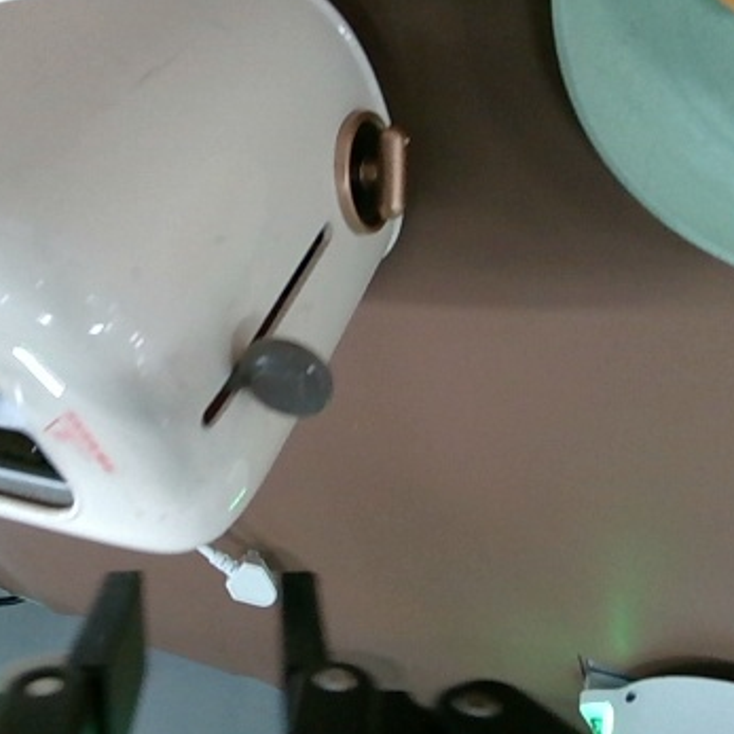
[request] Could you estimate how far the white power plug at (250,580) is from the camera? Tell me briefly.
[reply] It's 58cm away.
